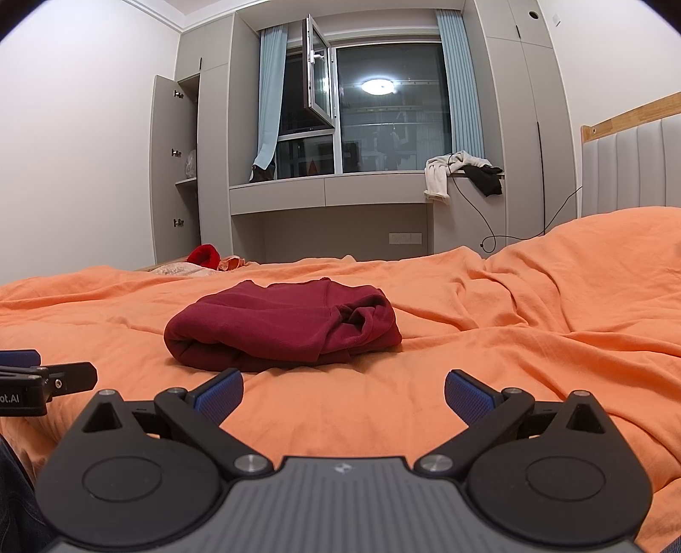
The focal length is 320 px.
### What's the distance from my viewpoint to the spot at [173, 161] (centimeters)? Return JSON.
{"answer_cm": 199.8}

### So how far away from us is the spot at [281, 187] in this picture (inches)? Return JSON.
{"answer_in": 75.8}

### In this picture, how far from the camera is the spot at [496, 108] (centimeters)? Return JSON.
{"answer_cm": 158.9}

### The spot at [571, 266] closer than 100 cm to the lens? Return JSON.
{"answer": true}

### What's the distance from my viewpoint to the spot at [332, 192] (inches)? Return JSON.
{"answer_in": 74.0}

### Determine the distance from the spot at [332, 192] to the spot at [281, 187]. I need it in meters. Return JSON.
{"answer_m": 0.339}

